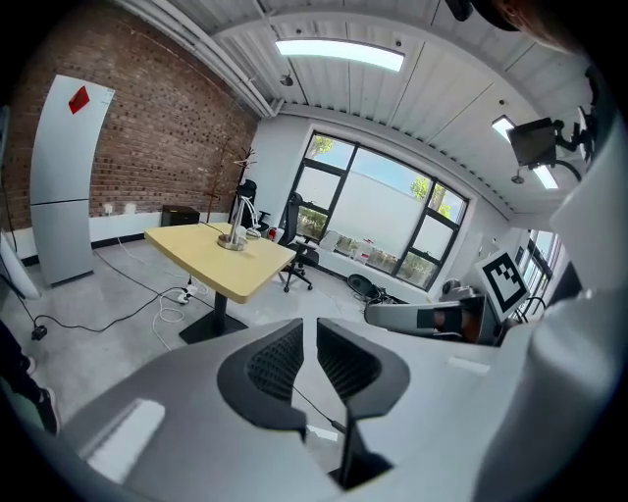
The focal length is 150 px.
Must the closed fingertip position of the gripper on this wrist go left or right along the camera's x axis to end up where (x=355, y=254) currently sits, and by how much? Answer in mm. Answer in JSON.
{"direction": "right", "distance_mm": 867}

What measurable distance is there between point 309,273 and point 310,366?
65.95 inches

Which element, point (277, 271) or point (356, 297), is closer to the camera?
point (277, 271)

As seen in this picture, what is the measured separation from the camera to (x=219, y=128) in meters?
1.783

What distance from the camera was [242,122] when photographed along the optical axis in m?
2.122

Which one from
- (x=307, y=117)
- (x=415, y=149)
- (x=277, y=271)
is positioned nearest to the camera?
(x=277, y=271)

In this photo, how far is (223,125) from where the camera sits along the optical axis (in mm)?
1804

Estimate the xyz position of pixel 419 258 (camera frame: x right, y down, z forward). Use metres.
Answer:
(2.273, 0.230, 2.653)

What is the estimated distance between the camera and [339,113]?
2111 millimetres

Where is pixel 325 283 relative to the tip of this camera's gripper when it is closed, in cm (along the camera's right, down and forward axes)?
(24.5, 54.8, 226.5)

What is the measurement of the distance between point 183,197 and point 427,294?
4773mm

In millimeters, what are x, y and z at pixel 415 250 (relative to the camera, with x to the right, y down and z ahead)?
(2138, 65, 2620)

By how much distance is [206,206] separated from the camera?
2335 mm

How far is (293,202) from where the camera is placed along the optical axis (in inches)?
69.08

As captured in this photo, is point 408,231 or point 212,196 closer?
point 212,196

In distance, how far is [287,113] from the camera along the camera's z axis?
2302mm

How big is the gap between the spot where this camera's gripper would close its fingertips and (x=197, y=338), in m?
1.141

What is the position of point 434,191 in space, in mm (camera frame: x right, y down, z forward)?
(2520, -1131, 2372)

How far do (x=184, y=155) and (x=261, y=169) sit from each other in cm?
144.7

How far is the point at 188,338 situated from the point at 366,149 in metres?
3.667

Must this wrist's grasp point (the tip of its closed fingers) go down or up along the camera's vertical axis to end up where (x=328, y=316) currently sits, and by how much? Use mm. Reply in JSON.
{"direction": "down", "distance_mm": 743}

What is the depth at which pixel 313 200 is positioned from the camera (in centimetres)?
293.4

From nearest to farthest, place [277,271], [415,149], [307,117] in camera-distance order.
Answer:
[277,271] < [415,149] < [307,117]

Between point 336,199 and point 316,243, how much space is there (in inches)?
38.01

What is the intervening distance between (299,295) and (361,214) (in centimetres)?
194.1

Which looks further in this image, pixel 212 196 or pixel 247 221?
pixel 247 221

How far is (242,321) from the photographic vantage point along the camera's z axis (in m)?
1.103
